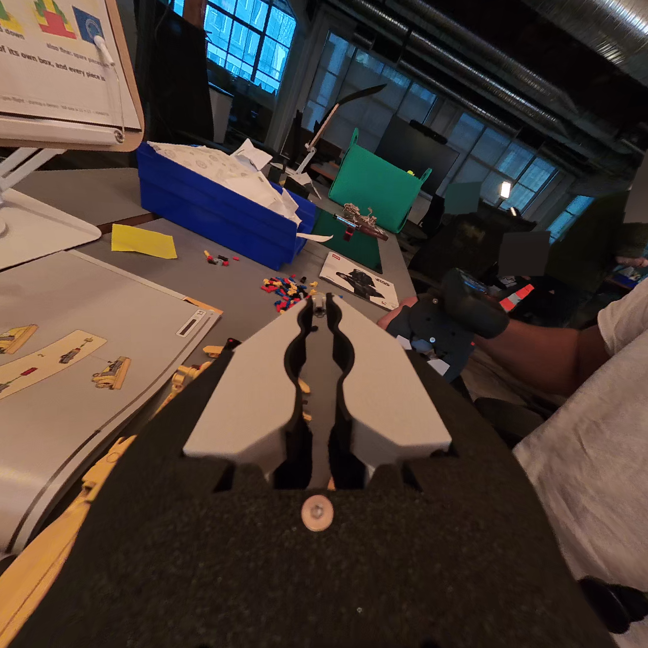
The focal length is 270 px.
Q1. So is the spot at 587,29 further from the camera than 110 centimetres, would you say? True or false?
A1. true

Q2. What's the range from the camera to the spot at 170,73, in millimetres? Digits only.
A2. 1049

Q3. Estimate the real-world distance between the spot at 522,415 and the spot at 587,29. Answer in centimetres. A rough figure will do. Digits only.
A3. 393

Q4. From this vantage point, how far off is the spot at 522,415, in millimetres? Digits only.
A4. 525

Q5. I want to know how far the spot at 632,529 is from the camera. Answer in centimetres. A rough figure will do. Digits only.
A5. 23

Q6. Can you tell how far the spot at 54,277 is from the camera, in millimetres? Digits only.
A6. 286

